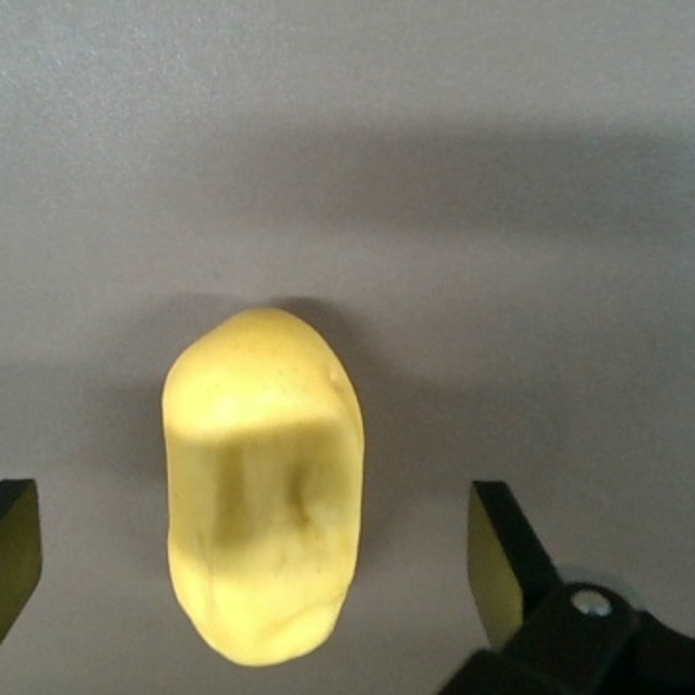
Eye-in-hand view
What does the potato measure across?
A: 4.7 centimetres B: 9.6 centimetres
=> A
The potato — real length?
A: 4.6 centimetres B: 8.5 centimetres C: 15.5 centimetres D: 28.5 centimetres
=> B
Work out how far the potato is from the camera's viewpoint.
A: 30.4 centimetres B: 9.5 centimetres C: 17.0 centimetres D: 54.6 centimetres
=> C
